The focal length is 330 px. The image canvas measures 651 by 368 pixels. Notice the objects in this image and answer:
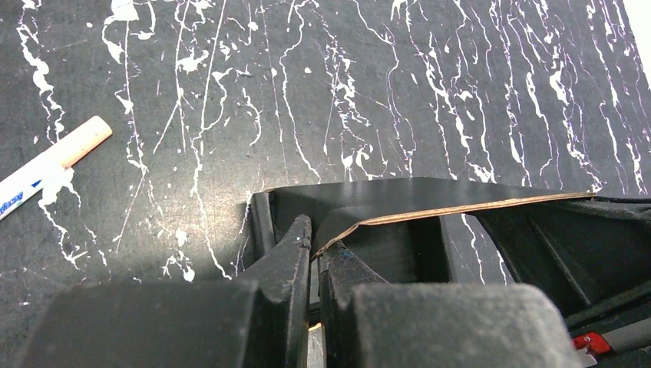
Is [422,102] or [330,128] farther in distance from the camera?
[422,102]

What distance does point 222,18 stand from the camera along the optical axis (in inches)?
8.91

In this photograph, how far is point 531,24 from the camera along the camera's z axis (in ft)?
1.277

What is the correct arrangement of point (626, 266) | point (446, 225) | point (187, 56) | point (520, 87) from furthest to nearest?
point (520, 87) → point (446, 225) → point (187, 56) → point (626, 266)

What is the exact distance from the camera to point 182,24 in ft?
0.701

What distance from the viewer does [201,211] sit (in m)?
0.197

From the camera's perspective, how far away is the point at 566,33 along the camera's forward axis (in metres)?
0.419

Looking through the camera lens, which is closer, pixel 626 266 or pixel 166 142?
pixel 626 266

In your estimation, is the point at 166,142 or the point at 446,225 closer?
the point at 166,142

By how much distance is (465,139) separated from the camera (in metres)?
0.304

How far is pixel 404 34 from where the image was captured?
0.974ft

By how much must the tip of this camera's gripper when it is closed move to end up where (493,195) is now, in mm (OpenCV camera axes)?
(87, -14, 11)

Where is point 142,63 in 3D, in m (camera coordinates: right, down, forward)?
(-0.107, -0.075, 0.199)

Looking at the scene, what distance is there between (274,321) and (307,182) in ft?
0.612

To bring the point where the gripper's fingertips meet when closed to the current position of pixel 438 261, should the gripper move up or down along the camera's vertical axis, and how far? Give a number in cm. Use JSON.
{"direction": "down", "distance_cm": 3.4}

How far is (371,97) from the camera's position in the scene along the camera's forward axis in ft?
0.877

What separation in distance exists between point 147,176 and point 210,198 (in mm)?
37

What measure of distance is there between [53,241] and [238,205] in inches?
3.74

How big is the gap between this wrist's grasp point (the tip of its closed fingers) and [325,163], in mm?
96

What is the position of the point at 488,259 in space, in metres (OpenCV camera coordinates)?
(0.148, 0.063, 0.289)

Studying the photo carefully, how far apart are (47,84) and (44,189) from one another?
58 mm

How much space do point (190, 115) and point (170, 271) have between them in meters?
0.094

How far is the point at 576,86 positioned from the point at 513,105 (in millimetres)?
136

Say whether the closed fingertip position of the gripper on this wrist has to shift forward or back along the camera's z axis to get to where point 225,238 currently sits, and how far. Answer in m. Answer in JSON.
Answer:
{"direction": "forward", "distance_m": 0.051}

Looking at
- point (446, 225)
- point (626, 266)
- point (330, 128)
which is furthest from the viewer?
point (446, 225)

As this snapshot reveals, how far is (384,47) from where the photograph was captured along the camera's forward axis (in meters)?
0.284

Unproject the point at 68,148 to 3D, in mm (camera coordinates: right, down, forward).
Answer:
(-128, -20, 168)
